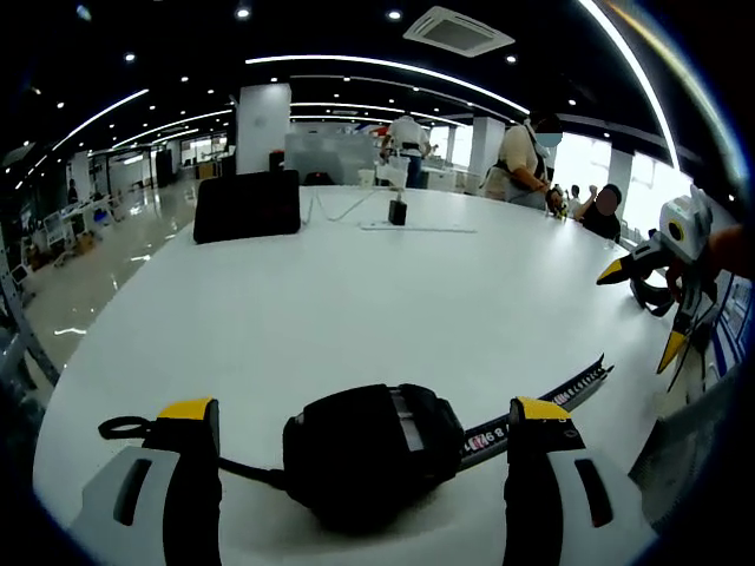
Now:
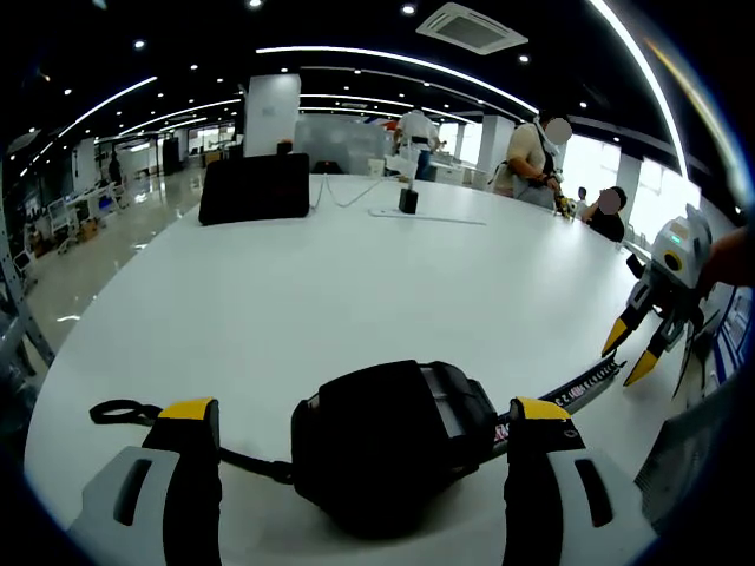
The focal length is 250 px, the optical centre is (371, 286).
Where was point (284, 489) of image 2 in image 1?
[279, 494]
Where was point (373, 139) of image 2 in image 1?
[364, 147]
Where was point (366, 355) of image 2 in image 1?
[355, 370]
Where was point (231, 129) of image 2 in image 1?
[224, 139]
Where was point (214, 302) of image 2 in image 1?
[211, 322]
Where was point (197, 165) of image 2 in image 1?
[191, 177]
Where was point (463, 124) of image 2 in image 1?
[453, 127]
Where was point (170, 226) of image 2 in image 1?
[166, 245]
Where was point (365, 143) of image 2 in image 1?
[356, 151]
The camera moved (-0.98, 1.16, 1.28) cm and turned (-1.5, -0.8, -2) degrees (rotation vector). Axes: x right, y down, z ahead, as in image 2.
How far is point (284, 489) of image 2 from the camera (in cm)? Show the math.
Match in image 1: (279, 494)
Lens distortion: too large to triangulate
Depth ~ 10.0 cm
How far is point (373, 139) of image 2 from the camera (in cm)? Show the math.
Match in image 1: (364, 147)
Lens distortion: too large to triangulate
Depth ~ 112.4 cm
